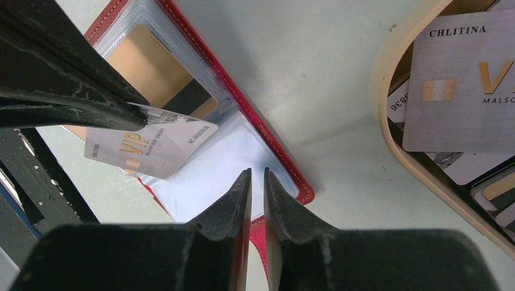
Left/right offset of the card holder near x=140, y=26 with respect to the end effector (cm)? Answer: Left 5.5 centimetres
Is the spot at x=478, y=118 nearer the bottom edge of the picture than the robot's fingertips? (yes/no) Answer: No
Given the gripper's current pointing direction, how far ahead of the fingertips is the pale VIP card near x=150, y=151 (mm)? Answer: 9 millimetres
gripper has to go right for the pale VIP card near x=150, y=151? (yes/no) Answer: No
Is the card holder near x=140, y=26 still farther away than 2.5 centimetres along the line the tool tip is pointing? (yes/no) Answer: Yes
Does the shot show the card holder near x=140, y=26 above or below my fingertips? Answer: Above
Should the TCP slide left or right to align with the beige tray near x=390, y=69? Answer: Right
